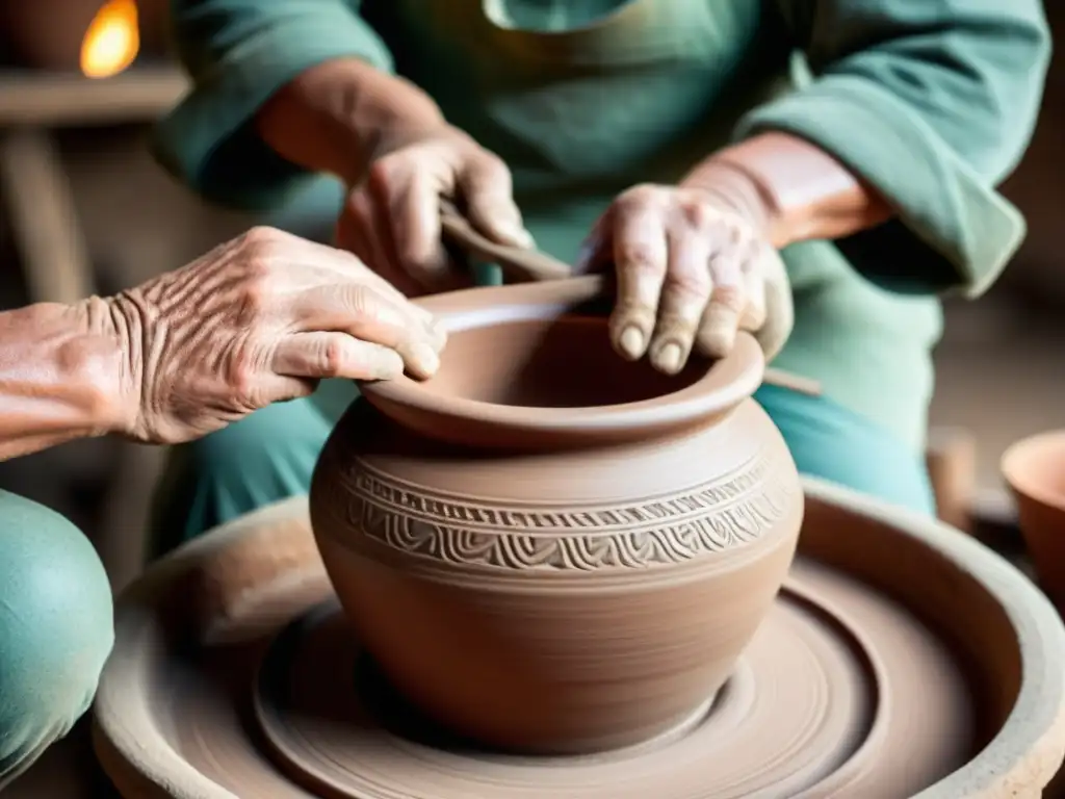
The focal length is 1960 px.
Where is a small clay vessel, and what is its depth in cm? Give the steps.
Location: (557, 525)
Edge pixels: (314, 483), (787, 564)
Size in the image = sqrt((787 - 314)**2 + (564 - 483)**2) = 480 px
Actual size ~ 25.0 cm
Distance from the camera = focal length * actual size / size in the image = 1960 * 25.0 / 480 = 102.1 cm
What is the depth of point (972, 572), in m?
1.174
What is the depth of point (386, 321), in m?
1.038
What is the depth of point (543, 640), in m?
1.001
